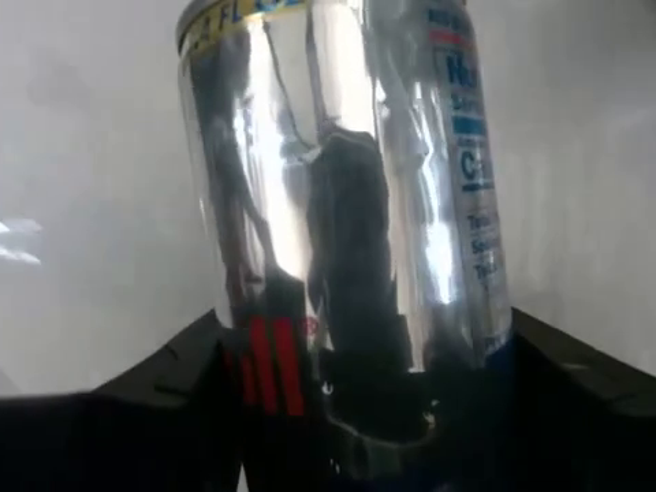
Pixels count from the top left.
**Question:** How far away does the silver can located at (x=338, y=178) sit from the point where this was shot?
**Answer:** Approximately 6.6 cm

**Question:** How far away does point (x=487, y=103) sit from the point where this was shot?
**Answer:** Approximately 13.1 cm

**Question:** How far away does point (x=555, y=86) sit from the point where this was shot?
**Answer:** Approximately 13.0 cm

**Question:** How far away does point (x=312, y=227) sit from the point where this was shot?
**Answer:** Approximately 6.7 cm

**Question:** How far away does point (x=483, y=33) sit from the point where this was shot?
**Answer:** Approximately 13.2 cm

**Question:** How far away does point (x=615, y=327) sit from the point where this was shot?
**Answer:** Approximately 12.5 cm

